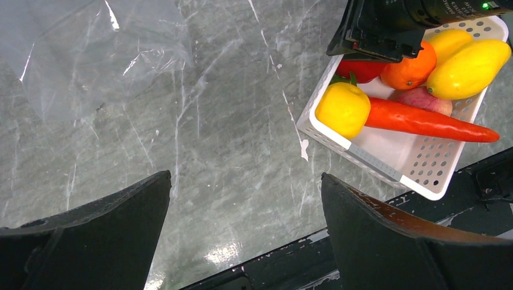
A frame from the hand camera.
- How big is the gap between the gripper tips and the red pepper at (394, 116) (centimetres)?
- Around 29.5 cm to the red pepper at (394, 116).
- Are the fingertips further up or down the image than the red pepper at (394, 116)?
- In the image, the fingertips appear further down.
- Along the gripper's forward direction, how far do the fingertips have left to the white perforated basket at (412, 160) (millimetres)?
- 168 mm from the fingertips.
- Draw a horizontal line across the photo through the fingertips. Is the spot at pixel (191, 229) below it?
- Yes.
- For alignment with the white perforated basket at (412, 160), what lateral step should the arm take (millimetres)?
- Just about 256 mm to the right.
